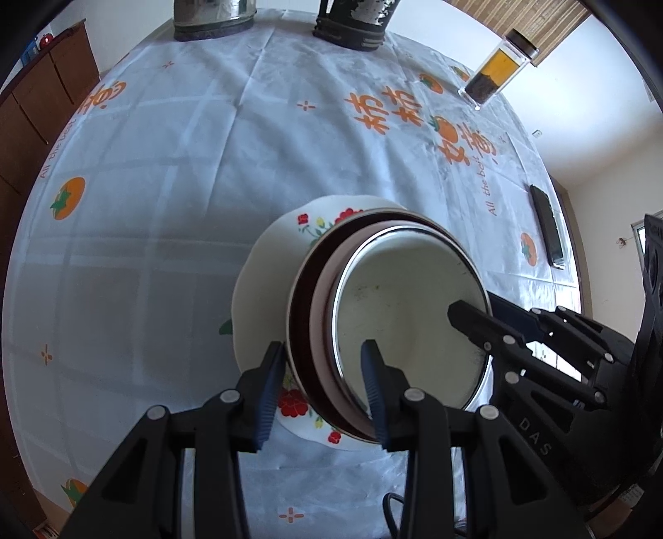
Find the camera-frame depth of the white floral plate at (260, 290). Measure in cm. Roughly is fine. Around 15 centimeters.
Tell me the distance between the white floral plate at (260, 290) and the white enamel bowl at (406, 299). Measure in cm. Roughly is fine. Around 10 centimeters.
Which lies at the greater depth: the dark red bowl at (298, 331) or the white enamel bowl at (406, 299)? The white enamel bowl.
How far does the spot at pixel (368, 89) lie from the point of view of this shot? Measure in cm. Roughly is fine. Around 28 centimeters.
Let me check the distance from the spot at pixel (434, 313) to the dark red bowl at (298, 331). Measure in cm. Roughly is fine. Around 10 centimeters.
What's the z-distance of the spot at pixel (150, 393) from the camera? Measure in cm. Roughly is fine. Around 15 centimeters.
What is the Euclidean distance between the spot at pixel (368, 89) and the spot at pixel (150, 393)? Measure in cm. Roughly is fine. Around 43 centimeters.
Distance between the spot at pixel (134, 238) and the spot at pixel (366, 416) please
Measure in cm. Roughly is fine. Around 22 centimeters.
